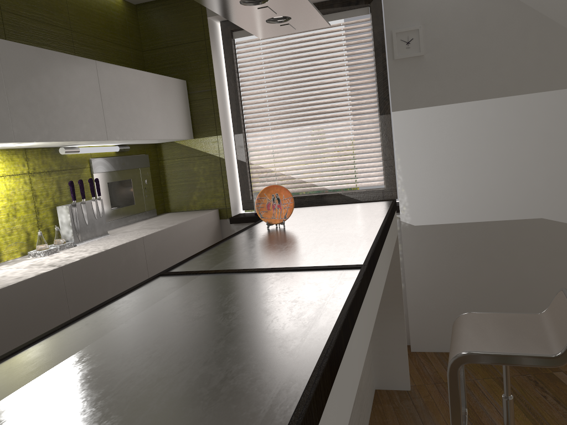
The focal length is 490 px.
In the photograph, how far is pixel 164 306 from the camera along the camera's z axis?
1.21m

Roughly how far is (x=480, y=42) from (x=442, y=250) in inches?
51.9

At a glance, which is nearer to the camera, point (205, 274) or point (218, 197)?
point (205, 274)

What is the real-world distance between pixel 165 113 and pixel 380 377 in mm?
2191

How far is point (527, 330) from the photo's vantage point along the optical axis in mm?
1768

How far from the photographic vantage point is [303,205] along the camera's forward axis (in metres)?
3.73

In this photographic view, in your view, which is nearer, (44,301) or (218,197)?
(44,301)

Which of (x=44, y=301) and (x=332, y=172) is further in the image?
(x=332, y=172)

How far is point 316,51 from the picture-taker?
1445cm

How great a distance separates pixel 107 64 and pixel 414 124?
6.21 feet

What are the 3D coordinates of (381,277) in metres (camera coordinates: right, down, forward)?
(0.35, 0.23, 1.75)

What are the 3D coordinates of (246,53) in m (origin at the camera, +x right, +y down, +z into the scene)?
(-1.00, -4.24, 13.12)

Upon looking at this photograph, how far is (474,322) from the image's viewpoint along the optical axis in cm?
189

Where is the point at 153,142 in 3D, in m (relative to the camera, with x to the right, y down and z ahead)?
(-0.94, -0.51, 3.55)

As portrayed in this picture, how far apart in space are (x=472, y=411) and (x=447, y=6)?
2.35 meters

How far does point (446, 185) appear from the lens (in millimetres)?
3170

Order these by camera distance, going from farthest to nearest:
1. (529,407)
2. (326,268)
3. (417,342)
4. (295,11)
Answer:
(417,342) > (529,407) > (295,11) > (326,268)

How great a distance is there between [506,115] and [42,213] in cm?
276

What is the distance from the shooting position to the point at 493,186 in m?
3.09

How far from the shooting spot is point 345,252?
159 centimetres

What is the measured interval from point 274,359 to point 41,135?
1870mm

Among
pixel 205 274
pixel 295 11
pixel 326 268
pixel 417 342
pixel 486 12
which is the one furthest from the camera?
pixel 417 342

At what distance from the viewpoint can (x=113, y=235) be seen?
115 inches
